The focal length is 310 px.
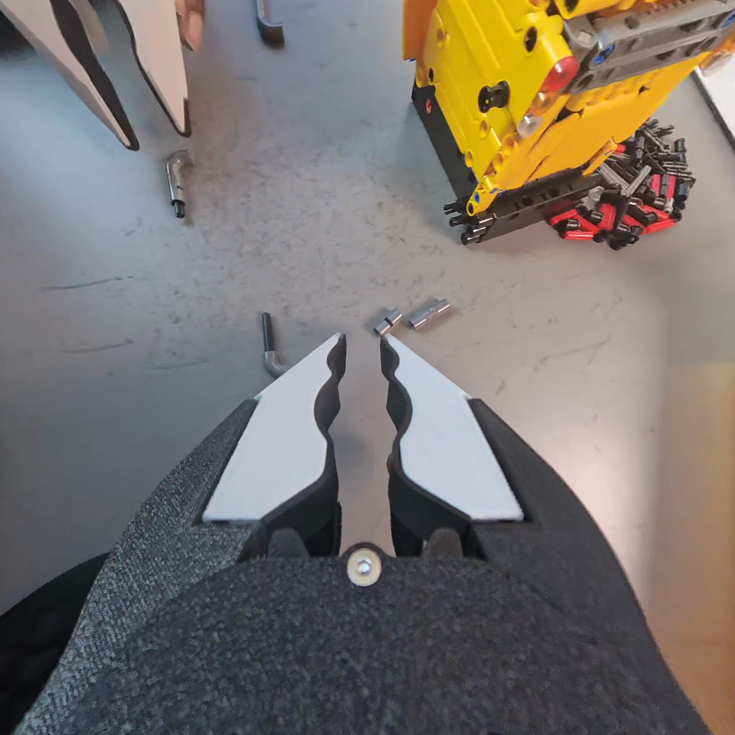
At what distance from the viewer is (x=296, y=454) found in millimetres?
76

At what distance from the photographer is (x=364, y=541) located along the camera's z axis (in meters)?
0.157

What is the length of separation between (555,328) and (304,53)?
23.2 centimetres

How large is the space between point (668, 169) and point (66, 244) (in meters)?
0.357

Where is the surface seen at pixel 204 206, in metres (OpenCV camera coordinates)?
(-0.095, -0.093, 0.179)

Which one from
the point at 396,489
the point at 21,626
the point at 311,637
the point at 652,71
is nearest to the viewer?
the point at 311,637

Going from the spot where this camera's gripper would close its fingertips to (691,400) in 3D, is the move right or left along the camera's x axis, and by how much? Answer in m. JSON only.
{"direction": "right", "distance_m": 0.184}

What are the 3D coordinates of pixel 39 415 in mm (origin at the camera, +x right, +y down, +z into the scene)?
(-169, 25, 159)

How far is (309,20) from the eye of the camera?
0.656 ft

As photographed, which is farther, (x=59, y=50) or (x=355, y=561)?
(x=59, y=50)

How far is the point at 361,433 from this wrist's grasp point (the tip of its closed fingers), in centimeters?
5.1

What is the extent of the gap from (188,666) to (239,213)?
0.644ft

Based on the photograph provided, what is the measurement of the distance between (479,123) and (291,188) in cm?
10.6

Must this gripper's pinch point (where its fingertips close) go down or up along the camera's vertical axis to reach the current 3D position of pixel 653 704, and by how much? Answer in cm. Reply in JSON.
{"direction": "down", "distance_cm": 5.7}

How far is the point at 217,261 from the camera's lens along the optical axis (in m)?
0.175

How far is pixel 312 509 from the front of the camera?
0.228 ft

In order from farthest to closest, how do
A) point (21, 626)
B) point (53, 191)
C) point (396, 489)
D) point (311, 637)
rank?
point (53, 191), point (21, 626), point (396, 489), point (311, 637)

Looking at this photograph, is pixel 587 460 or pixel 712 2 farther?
pixel 587 460

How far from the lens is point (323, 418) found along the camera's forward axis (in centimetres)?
9.5

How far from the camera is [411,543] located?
157mm

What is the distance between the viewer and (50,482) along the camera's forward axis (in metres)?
0.154

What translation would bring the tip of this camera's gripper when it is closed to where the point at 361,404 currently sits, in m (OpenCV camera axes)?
(-0.003, 0.034, 0.015)

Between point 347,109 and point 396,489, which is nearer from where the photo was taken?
point 396,489

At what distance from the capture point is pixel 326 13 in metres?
0.201

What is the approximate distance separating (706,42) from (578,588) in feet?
0.582

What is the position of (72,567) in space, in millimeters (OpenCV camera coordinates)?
(-143, 97, 149)

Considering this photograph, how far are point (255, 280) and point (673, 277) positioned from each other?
0.248m
